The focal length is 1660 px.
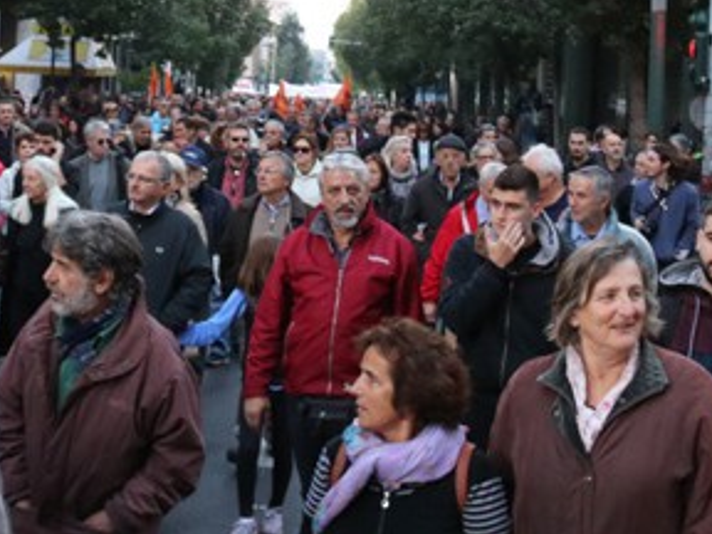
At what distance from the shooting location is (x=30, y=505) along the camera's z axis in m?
4.98

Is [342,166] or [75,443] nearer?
[75,443]

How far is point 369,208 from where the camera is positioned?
7.26m

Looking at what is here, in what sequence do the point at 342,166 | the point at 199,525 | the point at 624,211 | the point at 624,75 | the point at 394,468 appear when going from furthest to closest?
the point at 624,75 → the point at 624,211 → the point at 199,525 → the point at 342,166 → the point at 394,468

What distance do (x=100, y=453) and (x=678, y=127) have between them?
25.7 m

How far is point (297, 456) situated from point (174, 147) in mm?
7836

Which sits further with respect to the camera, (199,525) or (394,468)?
(199,525)

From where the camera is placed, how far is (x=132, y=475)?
16.3 feet

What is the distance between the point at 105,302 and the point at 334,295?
2249mm

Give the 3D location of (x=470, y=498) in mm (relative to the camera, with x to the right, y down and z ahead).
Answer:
(284, 578, 4244)

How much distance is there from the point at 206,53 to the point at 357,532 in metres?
64.6

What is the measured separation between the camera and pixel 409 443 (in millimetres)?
4261

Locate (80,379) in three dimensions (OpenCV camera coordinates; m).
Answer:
(-0.82, 0.34, 4.93)

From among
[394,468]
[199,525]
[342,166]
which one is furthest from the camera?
[199,525]

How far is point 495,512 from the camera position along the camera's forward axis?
426 cm

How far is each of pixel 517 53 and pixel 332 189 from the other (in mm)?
35243

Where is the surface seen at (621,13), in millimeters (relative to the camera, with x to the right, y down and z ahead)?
(4346, -4178, 27759)

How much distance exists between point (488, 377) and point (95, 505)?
2.02m

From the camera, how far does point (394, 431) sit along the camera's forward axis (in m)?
4.27

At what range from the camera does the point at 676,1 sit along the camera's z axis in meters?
29.3

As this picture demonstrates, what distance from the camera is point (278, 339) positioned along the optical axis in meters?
7.33

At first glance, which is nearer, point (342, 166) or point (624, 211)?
point (342, 166)

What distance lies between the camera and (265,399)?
23.5 feet
